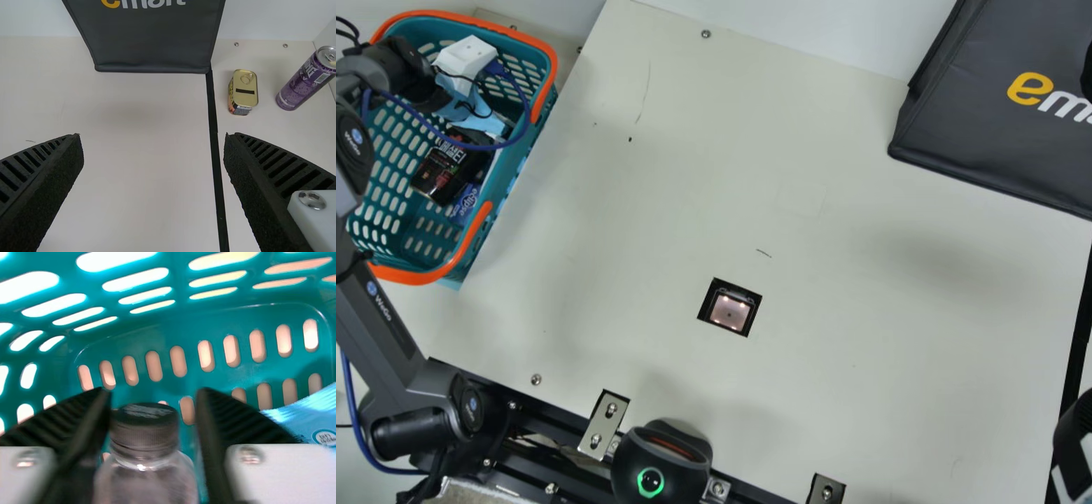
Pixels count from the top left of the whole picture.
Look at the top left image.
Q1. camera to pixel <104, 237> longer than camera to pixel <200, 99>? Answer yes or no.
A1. no

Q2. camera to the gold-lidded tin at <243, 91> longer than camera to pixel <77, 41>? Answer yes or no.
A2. no

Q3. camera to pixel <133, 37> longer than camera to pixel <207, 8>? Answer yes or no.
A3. yes

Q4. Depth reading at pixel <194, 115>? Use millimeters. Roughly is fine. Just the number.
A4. 486

